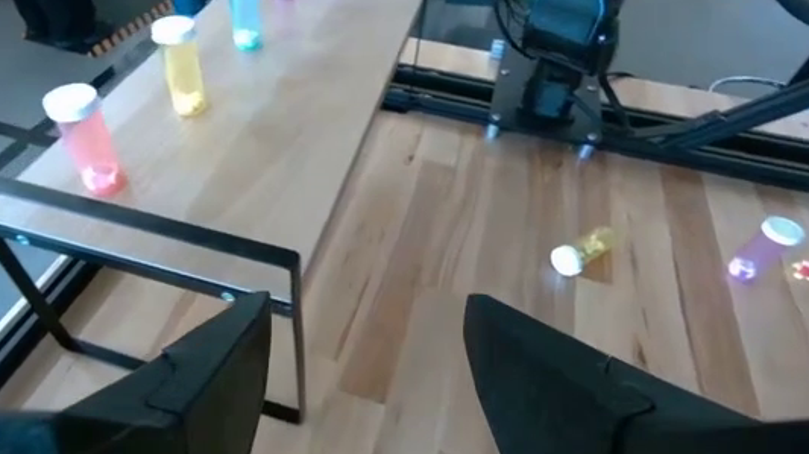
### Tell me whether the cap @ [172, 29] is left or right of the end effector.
That's left.

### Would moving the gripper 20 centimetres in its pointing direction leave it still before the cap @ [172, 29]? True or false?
True

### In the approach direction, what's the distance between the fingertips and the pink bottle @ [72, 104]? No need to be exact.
That'd be 17 centimetres.

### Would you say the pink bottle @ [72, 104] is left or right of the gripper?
Left, no doubt.

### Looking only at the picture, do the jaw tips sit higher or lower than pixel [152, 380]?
In the picture, the jaw tips appear higher than pixel [152, 380].

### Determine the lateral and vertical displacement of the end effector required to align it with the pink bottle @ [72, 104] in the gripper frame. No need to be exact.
It's 15 centimetres to the left and 3 centimetres up.

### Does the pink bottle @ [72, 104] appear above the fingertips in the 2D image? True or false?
True.

